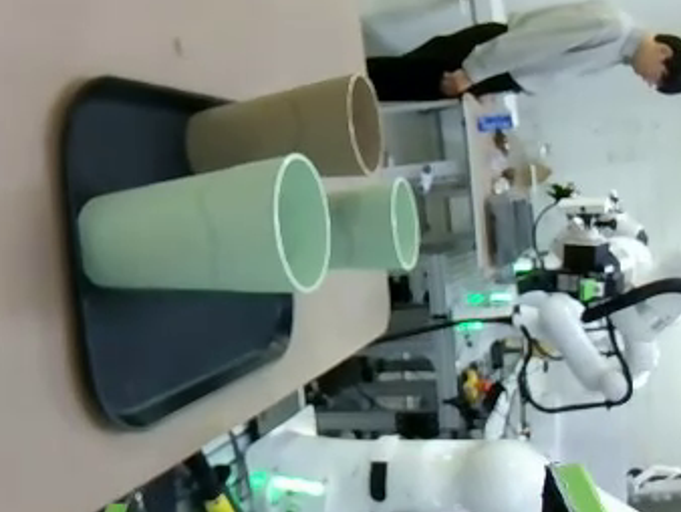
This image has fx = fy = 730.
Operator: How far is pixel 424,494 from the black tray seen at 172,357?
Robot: 20.2 inches
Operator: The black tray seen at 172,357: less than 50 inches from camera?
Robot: Yes
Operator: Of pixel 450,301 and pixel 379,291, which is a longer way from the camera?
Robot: Pixel 450,301
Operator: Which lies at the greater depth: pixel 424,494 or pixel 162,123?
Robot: Pixel 424,494
